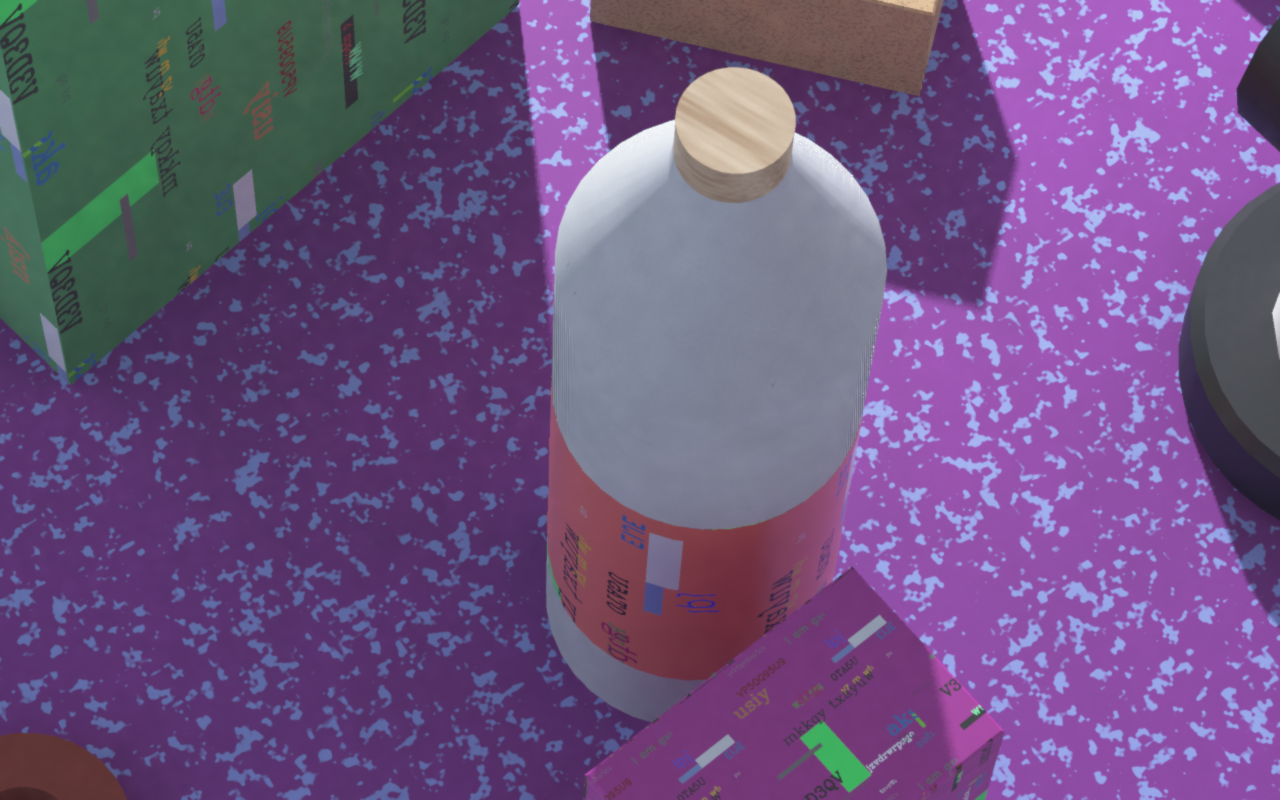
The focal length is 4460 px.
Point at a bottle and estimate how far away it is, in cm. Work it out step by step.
Position in the image: (703, 389)
Endpoints: (551, 390), (864, 399)
Apparent size = √((864 − 551)² + (399 − 390)²) = 313 px
True size ≈ 8.6 cm
Depth = focal length × true size / apparent size = 4460 × 8.6 / 313 = 122.5 cm
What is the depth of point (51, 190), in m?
1.303
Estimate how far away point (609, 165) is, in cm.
117.5
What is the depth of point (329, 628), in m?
1.382
